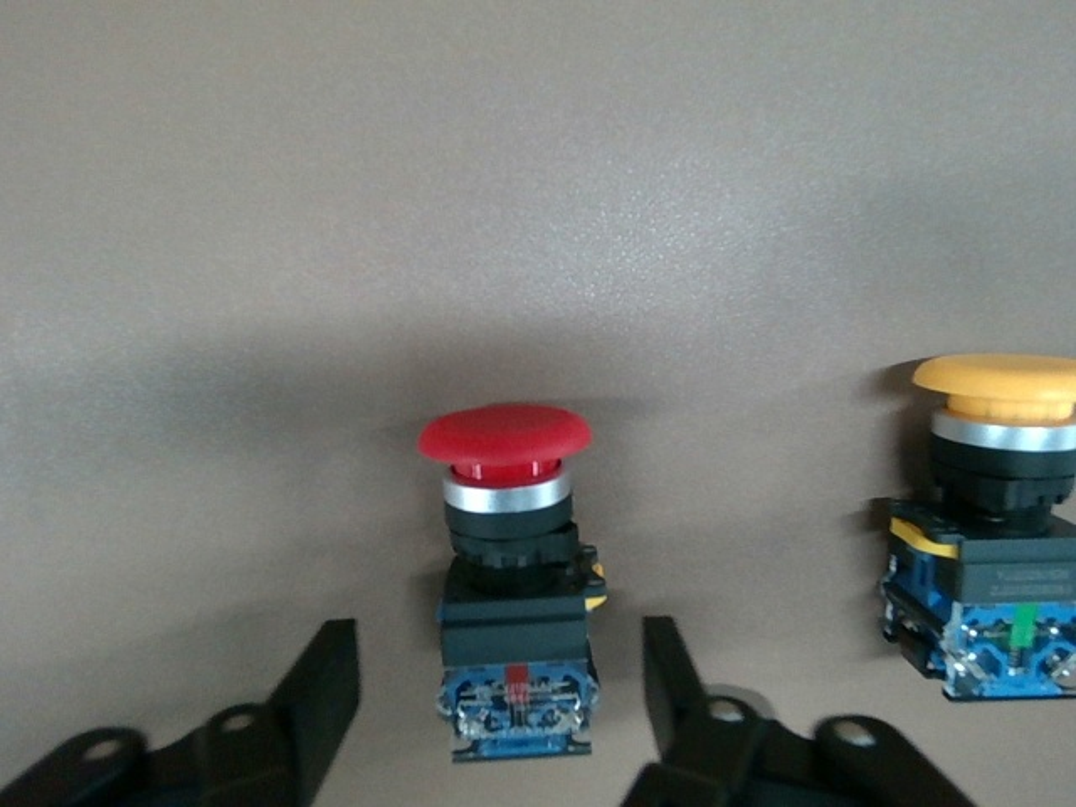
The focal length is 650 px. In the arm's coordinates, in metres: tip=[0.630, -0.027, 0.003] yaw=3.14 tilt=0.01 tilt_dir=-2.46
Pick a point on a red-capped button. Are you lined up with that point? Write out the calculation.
Red-capped button: pixel (501, 444)
Where the gripper would land: (498, 643)
Gap right in the picture: about 0.003 m
Gap up in the picture: about 0.055 m
Picture right, in the arm's axes = (cos(yaw), sin(yaw)) = (cos(3.14), sin(3.14)) = (-1.000, 0.002)
Picture up, in the arm's axes = (-sin(yaw), cos(yaw)) = (-0.002, -1.000)
Move = gap right * picture right + gap up * picture up = 0.003 * (-1.000, 0.002) + 0.055 * (-0.002, -1.000) = (-0.003, -0.055) m
New position = tip + move = (0.630, -0.027) + (-0.003, -0.055) = (0.627, -0.082) m
Distance to move = sqrt((-0.003)^2 + (-0.055)^2) = 0.055 m
Lined up (within 0.02 m)? 0.055 >= 0.02, so no
